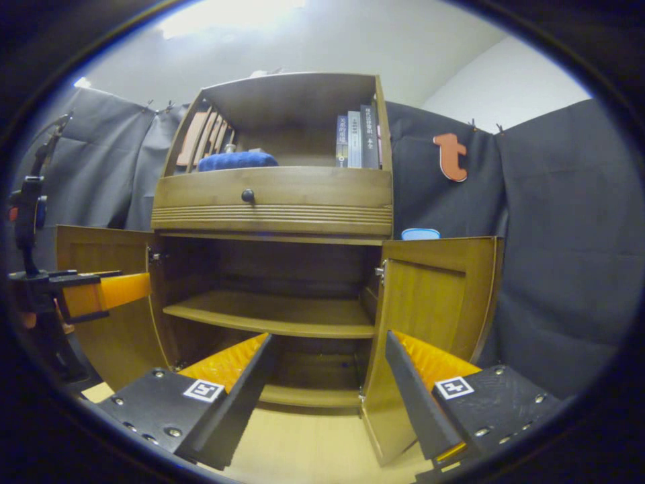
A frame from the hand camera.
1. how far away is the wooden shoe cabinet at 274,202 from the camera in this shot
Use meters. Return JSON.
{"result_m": 0.393}
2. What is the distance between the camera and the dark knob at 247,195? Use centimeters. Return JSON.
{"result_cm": 38.0}
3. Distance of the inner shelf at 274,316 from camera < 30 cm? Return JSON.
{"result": false}
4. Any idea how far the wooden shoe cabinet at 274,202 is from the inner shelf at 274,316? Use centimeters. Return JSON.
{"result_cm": 29.2}
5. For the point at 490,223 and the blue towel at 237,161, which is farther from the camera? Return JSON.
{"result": "point at 490,223"}
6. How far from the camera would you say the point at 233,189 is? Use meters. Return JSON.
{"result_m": 0.397}
